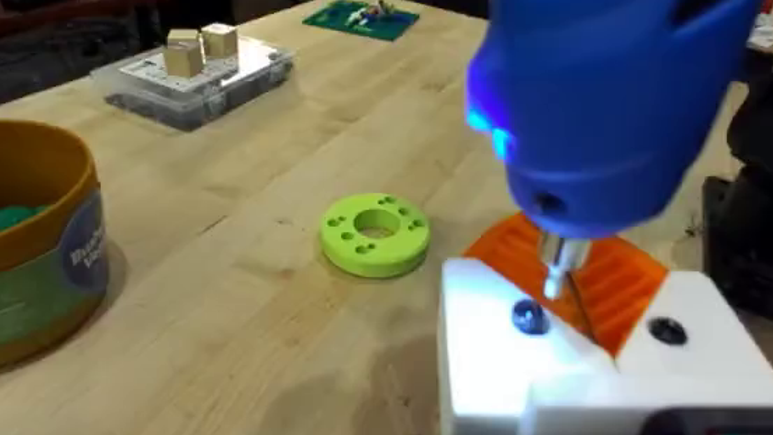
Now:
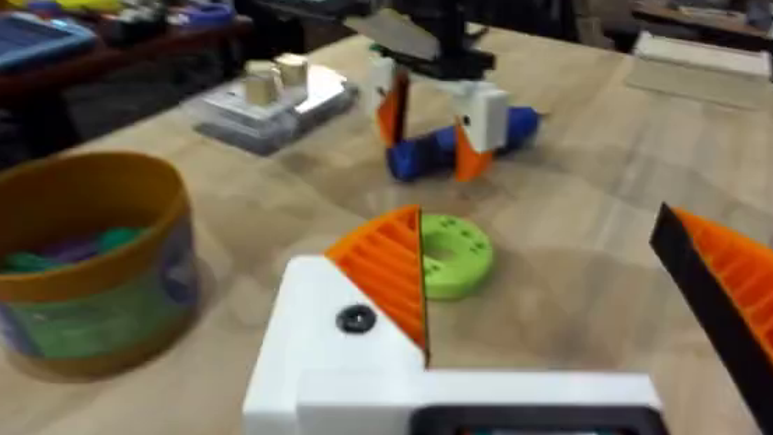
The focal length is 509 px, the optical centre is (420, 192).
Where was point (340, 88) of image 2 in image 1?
[272, 62]
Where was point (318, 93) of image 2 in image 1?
[247, 65]
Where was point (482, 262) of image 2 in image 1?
[420, 239]
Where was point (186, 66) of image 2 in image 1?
[100, 37]
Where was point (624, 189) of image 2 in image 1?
hidden
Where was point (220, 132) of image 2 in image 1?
[135, 104]
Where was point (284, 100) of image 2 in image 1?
[209, 71]
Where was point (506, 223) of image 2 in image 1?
[442, 200]
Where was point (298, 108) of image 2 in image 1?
[225, 81]
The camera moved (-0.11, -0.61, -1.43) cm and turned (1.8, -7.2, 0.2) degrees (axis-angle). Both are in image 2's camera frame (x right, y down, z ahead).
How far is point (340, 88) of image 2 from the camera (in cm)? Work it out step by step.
Same point in image 1: (272, 62)
Lens distortion: small
Without the rotation = (272, 62) rotated by (-1.8, 7.2, -0.2) degrees = (340, 83)
Parallax in y = 83 - 88 = -5 px, too small to triangulate
Depth ~ 74.4 cm
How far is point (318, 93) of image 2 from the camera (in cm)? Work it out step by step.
Same point in image 1: (247, 65)
Lens distortion: small
Without the rotation = (247, 65) rotated by (-1.8, 7.2, -0.2) degrees = (316, 86)
Parallax in y = 86 - 93 = -7 px, too small to triangulate
Depth ~ 72.6 cm
